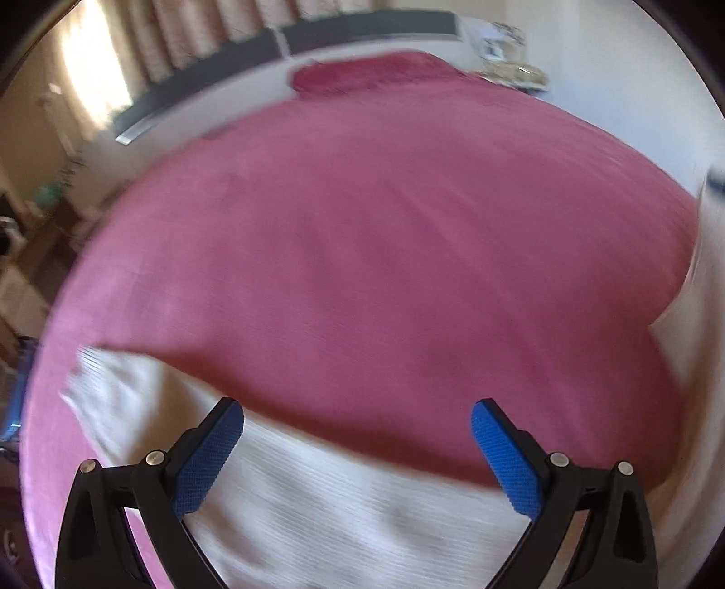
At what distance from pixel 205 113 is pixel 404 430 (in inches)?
57.82

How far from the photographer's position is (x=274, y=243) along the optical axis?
31.3 cm

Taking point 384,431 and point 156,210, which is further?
point 156,210

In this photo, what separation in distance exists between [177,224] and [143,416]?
376 millimetres

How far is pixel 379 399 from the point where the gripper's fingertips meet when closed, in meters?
0.065

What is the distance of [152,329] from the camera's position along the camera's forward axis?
27.6cm

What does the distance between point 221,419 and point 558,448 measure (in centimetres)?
20.2

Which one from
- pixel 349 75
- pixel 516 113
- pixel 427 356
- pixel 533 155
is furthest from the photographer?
pixel 349 75

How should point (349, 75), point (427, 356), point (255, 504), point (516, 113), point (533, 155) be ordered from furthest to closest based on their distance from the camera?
point (349, 75)
point (516, 113)
point (533, 155)
point (427, 356)
point (255, 504)

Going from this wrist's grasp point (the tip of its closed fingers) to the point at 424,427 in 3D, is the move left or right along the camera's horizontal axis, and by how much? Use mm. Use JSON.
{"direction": "right", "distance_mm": 45}

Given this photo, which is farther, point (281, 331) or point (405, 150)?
point (405, 150)

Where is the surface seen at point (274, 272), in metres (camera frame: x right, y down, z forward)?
(-0.086, -0.044, 0.283)

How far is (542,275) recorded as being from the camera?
0.219m

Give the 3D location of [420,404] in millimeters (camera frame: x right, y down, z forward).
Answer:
(43, 61, 181)

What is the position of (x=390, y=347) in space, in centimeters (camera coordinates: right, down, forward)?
(2.6, 2.4, 21.0)

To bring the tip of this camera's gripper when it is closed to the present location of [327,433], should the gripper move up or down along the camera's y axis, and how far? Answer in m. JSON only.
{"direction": "down", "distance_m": 0.046}

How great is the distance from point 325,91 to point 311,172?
0.746 meters

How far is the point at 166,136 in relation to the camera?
0.925m

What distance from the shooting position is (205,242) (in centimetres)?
35.4

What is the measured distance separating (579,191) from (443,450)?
1.291ft

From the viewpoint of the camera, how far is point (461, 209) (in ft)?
0.944

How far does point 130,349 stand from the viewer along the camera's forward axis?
26.5cm

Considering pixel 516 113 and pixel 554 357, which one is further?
pixel 516 113

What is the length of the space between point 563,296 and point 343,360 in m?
0.203

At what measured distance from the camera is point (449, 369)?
7.54 inches

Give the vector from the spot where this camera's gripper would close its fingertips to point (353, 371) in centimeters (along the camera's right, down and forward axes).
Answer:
(-0.2, 0.7, 7.5)

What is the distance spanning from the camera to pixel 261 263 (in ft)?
0.973
